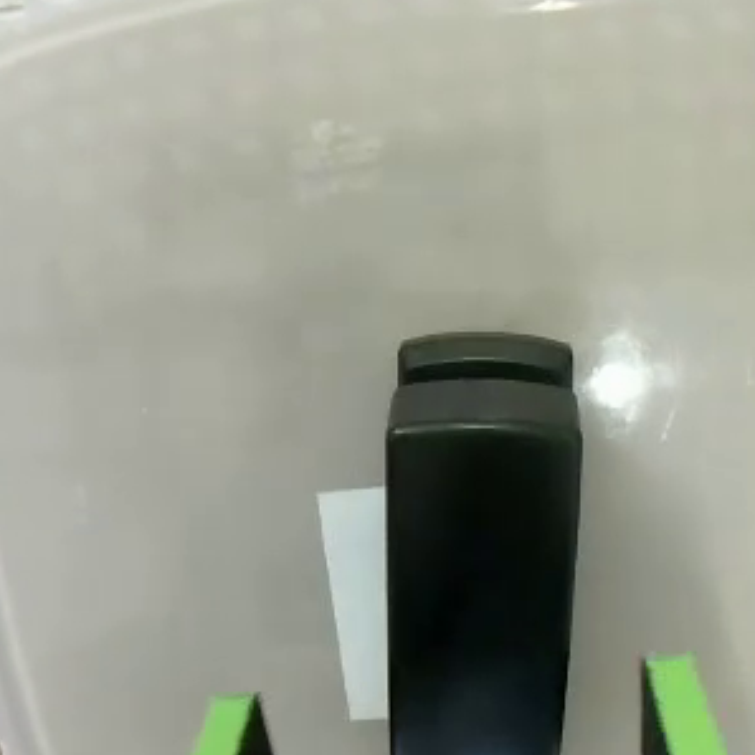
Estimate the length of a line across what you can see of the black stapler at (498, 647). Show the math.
Real size ≈ 2.8 cm
Endpoints: (388, 647), (568, 647)
Size in the image = 568 - 388 = 180 px
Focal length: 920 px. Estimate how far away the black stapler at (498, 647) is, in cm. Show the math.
Depth = focal length × real size / size in the image = 920 × 2.8 / 180 = 14.3 cm
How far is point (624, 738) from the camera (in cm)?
18.8
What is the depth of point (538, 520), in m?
0.13
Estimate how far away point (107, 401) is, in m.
0.18
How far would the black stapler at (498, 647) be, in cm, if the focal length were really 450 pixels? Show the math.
Depth = focal length × real size / size in the image = 450 × 2.8 / 180 = 7.0 cm
